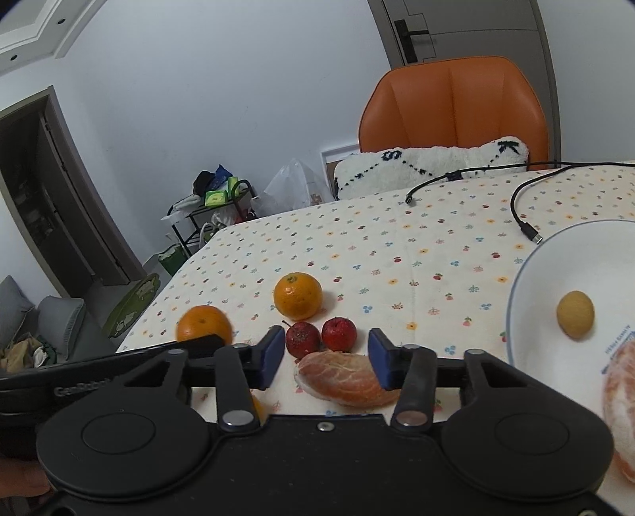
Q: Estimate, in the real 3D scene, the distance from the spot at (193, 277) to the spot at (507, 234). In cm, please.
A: As the crow flies, the spot at (193, 277) to the spot at (507, 234) is 36.6 centimeters.
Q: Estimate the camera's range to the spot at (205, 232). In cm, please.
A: The spot at (205, 232) has a depth from the camera of 169.6 centimeters.
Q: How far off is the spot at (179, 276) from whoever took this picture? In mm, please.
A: From where the picture was taken, the spot at (179, 276) is about 380 millimeters away.
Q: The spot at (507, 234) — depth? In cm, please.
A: From the lens, the spot at (507, 234) is about 23.2 centimeters away.
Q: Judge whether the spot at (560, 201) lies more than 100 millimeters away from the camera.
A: Yep.
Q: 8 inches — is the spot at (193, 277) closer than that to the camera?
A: Nope.
